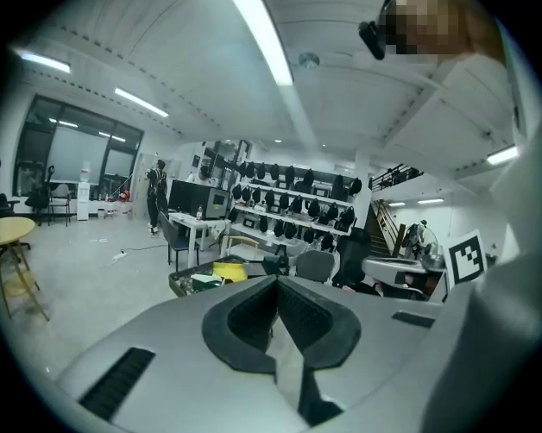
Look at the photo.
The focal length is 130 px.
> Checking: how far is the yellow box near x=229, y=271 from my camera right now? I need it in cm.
I'd say 86.9 cm.
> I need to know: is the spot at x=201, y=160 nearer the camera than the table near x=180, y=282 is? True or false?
False
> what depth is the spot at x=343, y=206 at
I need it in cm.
171.5 cm, roughly.
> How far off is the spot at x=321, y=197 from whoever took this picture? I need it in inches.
Its depth is about 69.5 in.
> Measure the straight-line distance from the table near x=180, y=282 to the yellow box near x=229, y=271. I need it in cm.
Approximately 33.1 cm.
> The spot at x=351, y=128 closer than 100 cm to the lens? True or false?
False
